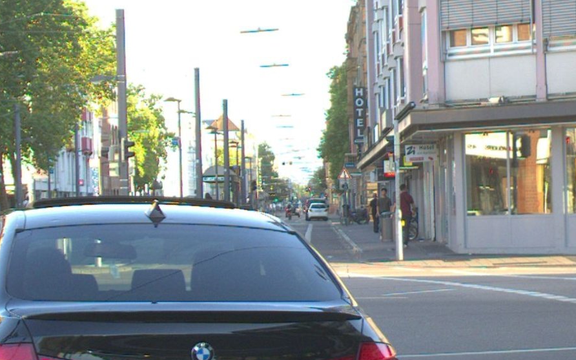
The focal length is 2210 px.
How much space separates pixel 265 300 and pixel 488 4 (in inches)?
1900

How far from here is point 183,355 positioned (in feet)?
25.2

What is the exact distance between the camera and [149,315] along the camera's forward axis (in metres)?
7.66

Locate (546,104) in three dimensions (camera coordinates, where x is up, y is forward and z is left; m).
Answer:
(1.82, 53.76, -6.29)

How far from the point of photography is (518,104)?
54.2m

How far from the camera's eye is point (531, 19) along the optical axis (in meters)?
54.6

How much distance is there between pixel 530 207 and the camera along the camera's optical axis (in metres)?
55.6

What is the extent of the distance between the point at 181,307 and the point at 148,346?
201 millimetres

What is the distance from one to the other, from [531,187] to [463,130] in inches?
207

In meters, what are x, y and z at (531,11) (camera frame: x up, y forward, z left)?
(4.13, 54.59, -6.00)

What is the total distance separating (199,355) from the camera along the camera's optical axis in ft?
25.1

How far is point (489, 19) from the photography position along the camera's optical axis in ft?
182

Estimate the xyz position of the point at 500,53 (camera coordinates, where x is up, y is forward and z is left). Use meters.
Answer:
(3.14, 55.46, -5.34)

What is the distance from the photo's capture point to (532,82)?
179 feet

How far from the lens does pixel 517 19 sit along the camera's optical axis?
180 feet
